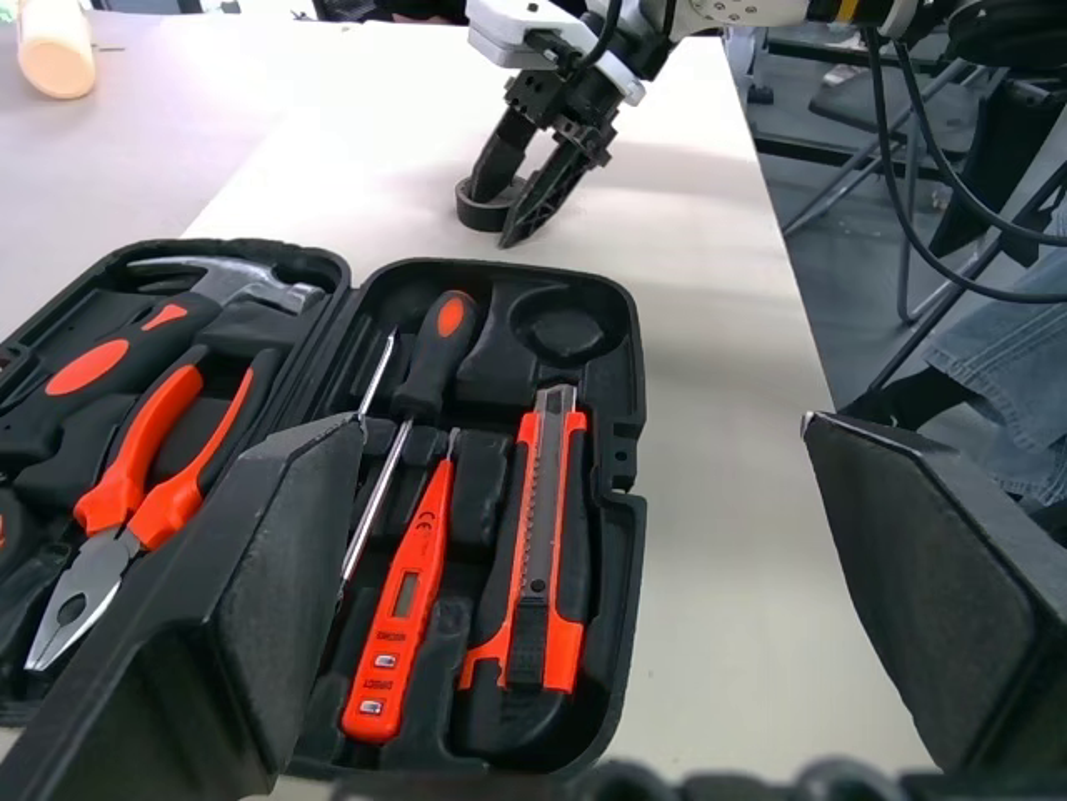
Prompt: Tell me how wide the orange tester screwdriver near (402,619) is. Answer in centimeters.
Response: approx. 1.8 centimeters

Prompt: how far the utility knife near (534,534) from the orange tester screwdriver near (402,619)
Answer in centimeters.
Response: approx. 5.4 centimeters

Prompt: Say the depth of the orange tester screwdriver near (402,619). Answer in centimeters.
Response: approx. 21.4 centimeters

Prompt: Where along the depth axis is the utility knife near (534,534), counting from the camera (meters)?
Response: approx. 0.236 meters

